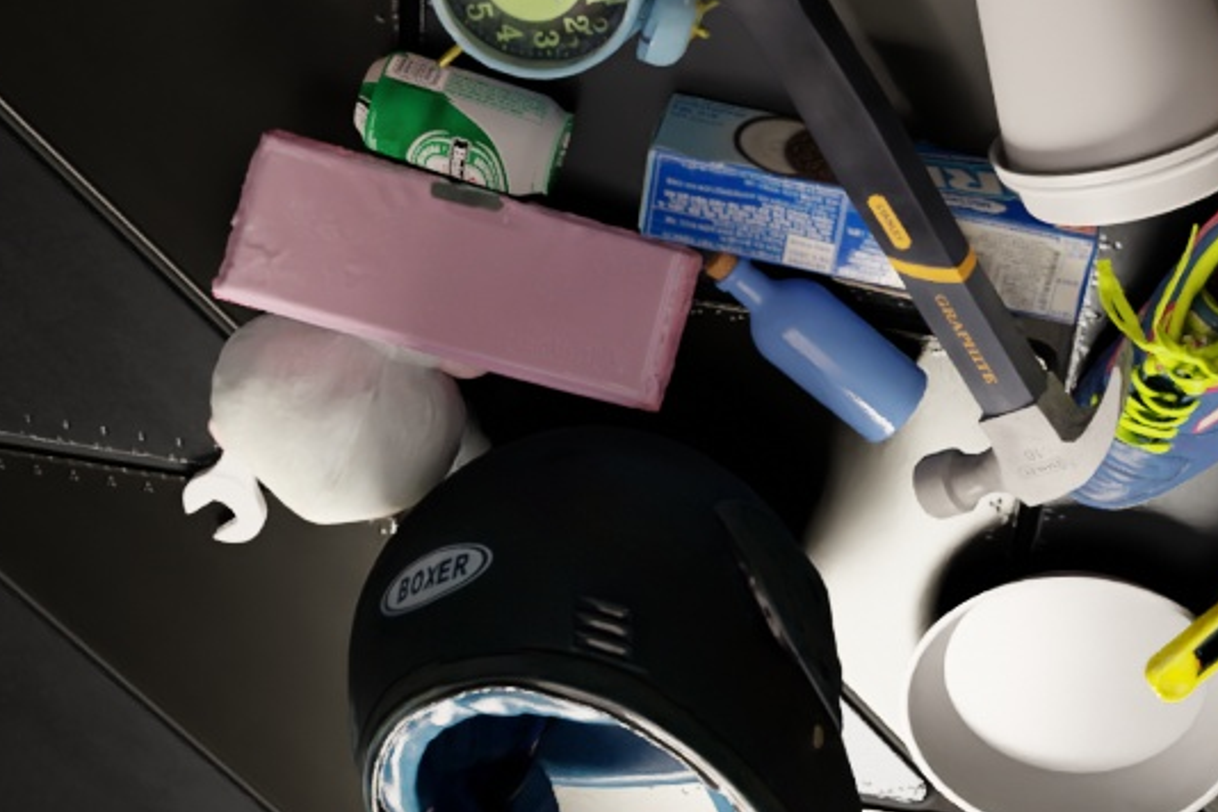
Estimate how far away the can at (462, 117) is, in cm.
105.0
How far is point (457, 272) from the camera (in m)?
1.050
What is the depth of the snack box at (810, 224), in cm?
105.1
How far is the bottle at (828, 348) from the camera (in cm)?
109.7
